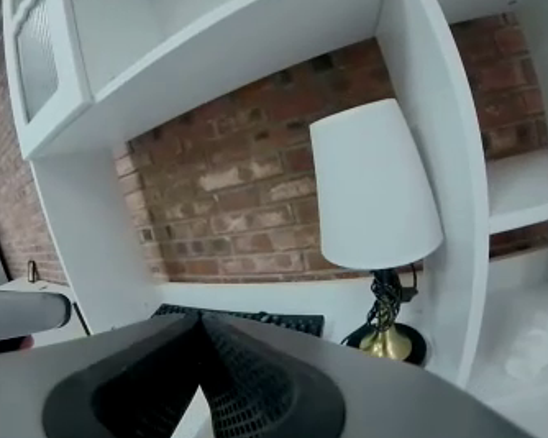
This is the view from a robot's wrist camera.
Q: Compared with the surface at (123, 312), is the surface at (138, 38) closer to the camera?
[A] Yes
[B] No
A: [A] Yes
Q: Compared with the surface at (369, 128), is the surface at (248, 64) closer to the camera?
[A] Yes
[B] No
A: [B] No
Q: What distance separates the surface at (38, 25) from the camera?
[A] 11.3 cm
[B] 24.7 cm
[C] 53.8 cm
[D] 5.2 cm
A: [B] 24.7 cm
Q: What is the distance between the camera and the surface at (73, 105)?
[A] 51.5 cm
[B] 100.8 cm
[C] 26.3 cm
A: [C] 26.3 cm
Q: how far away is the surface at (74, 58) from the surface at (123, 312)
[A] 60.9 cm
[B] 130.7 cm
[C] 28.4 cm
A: [A] 60.9 cm
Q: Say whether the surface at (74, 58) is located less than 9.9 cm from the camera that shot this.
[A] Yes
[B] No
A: [B] No
